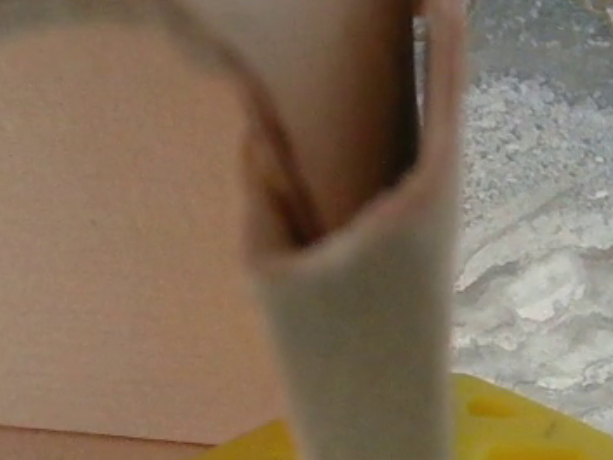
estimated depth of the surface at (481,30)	178 millimetres
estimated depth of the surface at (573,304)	181 millimetres
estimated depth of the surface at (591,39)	163 millimetres
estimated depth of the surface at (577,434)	72 millimetres
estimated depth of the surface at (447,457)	71 millimetres
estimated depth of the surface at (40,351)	120 millimetres
